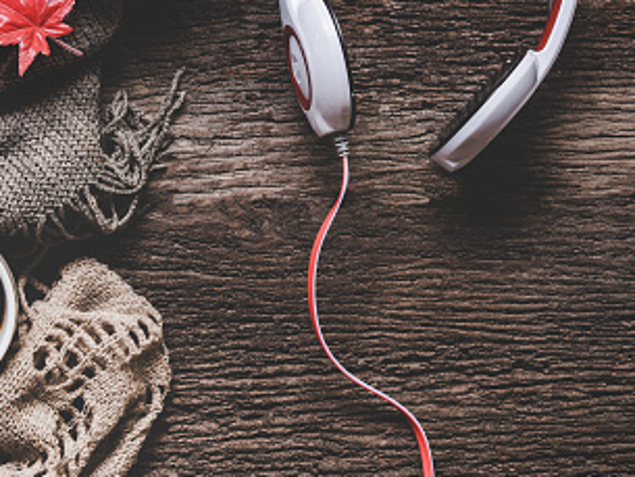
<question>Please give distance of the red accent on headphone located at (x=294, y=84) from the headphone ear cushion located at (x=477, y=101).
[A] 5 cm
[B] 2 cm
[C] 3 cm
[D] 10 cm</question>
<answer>[D]</answer>
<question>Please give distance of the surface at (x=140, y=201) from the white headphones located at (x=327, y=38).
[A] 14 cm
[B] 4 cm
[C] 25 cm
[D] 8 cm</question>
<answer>[A]</answer>
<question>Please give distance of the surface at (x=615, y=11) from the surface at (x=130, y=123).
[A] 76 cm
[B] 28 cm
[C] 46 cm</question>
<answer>[B]</answer>
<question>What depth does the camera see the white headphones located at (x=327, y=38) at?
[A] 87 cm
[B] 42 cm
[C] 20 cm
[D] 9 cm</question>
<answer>[B]</answer>
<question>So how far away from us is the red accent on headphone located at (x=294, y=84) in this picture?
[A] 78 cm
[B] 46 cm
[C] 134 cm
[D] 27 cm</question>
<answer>[B]</answer>
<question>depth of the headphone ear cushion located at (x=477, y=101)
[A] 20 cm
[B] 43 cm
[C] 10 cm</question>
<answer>[B]</answer>
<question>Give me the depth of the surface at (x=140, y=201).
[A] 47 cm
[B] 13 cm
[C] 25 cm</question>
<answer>[A]</answer>
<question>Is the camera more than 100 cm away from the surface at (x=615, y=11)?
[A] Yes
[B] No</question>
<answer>[B]</answer>
